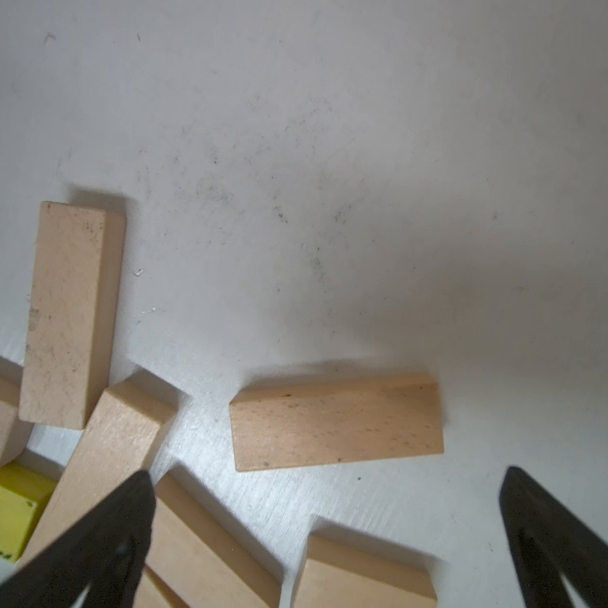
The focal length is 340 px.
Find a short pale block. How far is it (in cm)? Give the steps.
Pixel: (335, 421)
Edges: (232, 431), (441, 413)
Size in the image = sqrt((441 - 232)^2 + (431 - 413)^2) = 210 px
True size: about 9.4 cm
Distance = focal length * true size / size in the image = 340 * 9.4 / 210 = 15.2 cm
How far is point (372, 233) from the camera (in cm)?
16.2
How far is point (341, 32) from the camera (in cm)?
16.0
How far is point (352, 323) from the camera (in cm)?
16.4
